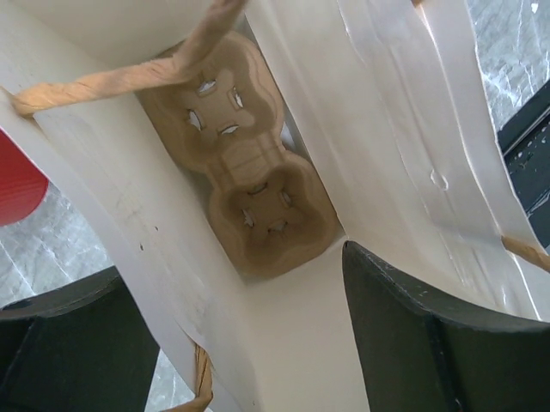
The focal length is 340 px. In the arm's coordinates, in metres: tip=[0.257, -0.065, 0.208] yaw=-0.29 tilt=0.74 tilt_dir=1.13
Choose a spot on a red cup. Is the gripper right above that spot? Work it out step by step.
Red cup: pixel (23, 186)
Going straight down, the gripper lands at: (243, 195)
Offset right in the image ≈ -0.188 m
Offset up in the image ≈ 0.013 m
Image right, in the arm's axes = (cos(yaw), sin(yaw)) = (cos(-0.29), sin(-0.29)) = (0.958, -0.286)
Image up, in the arm's axes = (-sin(yaw), cos(yaw)) = (0.286, 0.958)
Move = offset right * image right + offset up * image up = -0.188 * (0.958, -0.286) + 0.013 * (0.286, 0.958) = (-0.176, 0.066) m
New position = tip + move = (0.257, -0.065) + (-0.176, 0.066) = (0.081, 0.001) m
Distance to move = sqrt((-0.176)^2 + 0.066^2) = 0.188 m
Lined up (within 0.02 m)? 0.188 >= 0.02, so no
